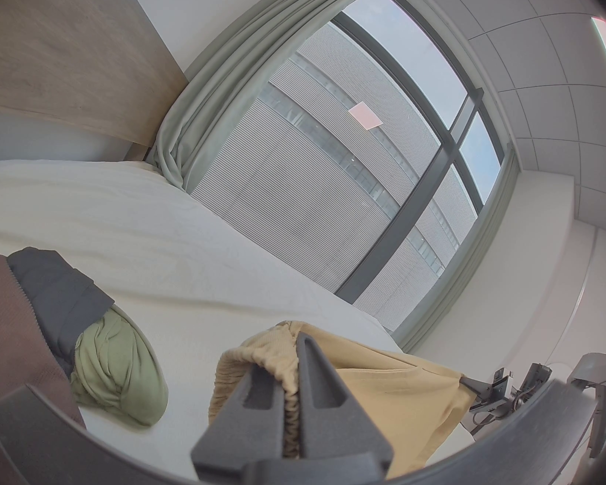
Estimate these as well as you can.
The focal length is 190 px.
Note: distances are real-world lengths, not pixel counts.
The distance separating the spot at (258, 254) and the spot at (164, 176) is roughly 0.61 metres.
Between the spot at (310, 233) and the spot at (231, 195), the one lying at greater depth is the spot at (310, 233).
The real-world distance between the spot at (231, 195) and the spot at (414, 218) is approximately 1.31 metres.
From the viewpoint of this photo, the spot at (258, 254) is 0.92 metres away.
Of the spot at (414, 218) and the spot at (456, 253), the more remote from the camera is the spot at (456, 253).
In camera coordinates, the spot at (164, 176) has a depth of 0.77 metres.
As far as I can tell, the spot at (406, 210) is 1.41 metres from the camera.
